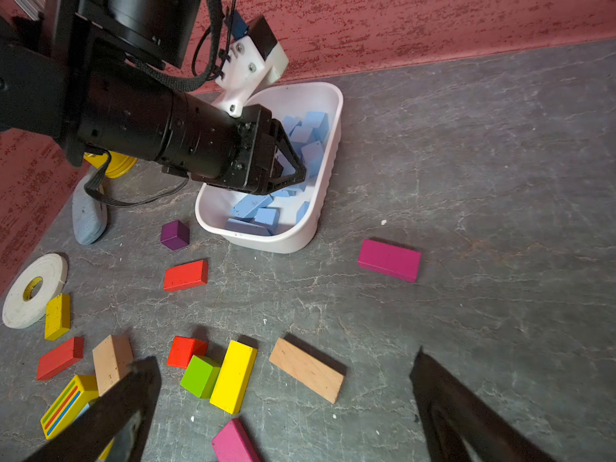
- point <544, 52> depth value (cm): 39
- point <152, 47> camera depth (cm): 14
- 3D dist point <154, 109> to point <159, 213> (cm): 32
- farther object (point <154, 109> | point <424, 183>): point <424, 183>
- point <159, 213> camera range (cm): 43
